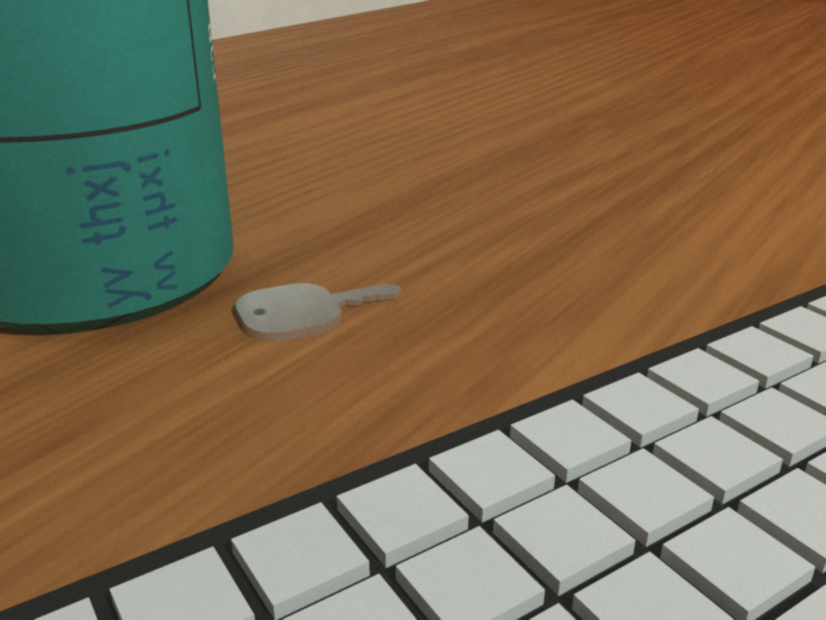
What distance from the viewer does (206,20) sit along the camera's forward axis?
221 mm

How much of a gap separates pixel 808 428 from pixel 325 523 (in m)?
0.094

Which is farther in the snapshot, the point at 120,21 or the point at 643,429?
the point at 120,21

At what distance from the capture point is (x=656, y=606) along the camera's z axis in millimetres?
118

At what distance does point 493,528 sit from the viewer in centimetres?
13.5

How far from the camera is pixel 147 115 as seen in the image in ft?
0.670

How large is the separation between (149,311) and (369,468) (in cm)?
10.4

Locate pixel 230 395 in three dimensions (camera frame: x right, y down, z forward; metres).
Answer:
(-0.044, 0.021, 0.196)

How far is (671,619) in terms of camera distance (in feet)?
0.382

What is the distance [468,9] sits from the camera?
77.8cm

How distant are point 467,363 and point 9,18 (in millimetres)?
132

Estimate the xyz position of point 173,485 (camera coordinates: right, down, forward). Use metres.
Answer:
(-0.049, 0.036, 0.167)

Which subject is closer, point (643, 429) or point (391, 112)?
point (643, 429)

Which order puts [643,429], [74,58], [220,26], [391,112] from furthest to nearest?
[220,26]
[391,112]
[74,58]
[643,429]

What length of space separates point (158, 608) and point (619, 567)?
70 mm

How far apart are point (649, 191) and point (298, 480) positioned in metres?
0.214

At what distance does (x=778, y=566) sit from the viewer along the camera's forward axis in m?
0.126

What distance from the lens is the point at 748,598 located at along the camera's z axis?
12.0cm

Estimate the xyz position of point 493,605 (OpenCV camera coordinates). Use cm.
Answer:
(1.2, 4.3, 11.8)

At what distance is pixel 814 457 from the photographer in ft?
0.505

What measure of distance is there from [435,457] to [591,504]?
0.029 meters

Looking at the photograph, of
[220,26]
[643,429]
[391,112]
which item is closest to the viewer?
[643,429]

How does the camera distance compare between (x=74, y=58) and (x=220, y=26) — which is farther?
(x=220, y=26)
